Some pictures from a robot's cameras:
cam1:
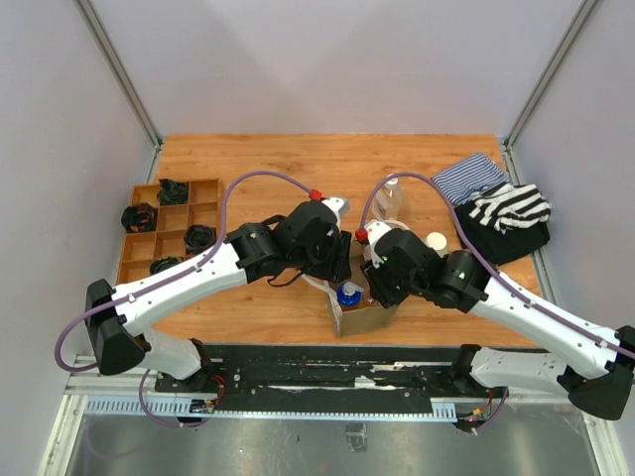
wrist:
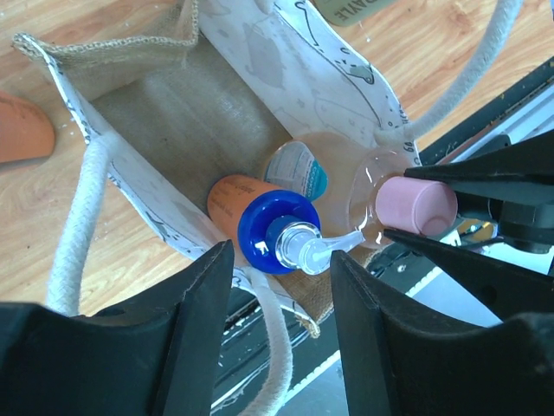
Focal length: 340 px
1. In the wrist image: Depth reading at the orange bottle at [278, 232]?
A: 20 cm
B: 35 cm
A
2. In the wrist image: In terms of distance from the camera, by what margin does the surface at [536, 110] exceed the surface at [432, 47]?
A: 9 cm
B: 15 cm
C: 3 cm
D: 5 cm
A
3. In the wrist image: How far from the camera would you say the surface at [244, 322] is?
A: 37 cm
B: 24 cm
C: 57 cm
A
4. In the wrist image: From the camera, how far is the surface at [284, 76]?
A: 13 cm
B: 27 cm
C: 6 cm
B
